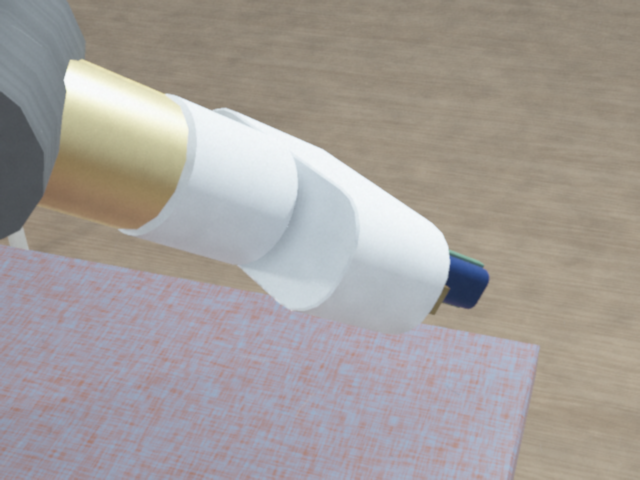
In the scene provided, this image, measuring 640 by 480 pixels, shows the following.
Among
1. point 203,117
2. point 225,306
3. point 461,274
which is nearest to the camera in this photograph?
point 203,117

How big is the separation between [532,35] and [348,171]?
6.812ft

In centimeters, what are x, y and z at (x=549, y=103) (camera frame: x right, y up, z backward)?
(49.2, 29.3, -211.0)

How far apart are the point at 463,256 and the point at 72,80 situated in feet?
0.723

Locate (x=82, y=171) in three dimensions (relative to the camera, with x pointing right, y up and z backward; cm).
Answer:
(-7.5, 2.2, -30.9)

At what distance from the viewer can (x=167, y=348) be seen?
2.021 ft

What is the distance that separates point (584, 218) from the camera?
5.798ft

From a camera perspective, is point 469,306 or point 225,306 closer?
point 469,306

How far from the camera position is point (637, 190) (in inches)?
72.17

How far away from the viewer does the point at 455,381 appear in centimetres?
58.4

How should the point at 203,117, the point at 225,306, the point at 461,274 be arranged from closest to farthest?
1. the point at 203,117
2. the point at 461,274
3. the point at 225,306

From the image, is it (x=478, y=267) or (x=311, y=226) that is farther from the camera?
(x=478, y=267)

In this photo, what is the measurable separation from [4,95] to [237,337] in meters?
0.376

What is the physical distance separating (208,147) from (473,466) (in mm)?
275

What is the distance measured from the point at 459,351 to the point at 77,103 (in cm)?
36.0

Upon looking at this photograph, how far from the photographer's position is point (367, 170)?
1.920m

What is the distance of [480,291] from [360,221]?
0.134 metres

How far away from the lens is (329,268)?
355 millimetres

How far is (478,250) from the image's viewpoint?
170.2cm

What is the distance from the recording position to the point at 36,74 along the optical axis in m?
0.280

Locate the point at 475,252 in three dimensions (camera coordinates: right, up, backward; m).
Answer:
(0.268, -0.022, -1.697)

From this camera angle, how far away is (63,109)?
0.298 metres

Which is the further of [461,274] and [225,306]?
[225,306]
